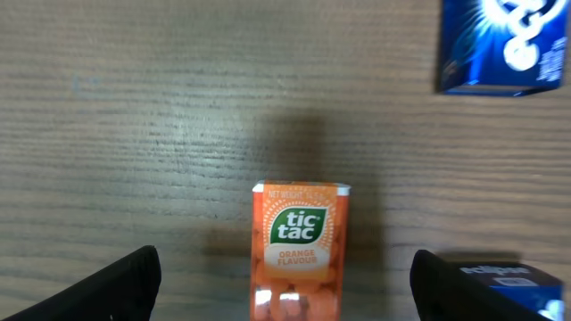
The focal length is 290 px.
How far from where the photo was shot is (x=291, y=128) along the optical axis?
4.93 inches

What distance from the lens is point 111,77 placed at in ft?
0.400

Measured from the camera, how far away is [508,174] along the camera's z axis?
0.129 m

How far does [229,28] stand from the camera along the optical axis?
12.3 centimetres

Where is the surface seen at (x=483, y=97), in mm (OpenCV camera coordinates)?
(90, -28, 127)

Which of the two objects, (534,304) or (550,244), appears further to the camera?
(550,244)

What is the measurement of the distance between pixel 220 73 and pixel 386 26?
0.246 feet

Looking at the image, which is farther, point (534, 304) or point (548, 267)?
point (548, 267)

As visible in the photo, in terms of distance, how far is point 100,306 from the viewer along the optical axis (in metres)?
0.073

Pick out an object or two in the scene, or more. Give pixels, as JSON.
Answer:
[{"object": "orange candy box", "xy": [300, 259]}]

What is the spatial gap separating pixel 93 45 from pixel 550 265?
0.224 meters

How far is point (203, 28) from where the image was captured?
12.3cm

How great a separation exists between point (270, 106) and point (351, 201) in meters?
0.055

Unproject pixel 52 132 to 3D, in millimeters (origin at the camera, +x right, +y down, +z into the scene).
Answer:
(-97, -12, 122)

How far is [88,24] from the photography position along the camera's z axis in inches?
4.77

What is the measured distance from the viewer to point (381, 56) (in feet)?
0.412

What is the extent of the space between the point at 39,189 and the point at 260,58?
0.110 meters
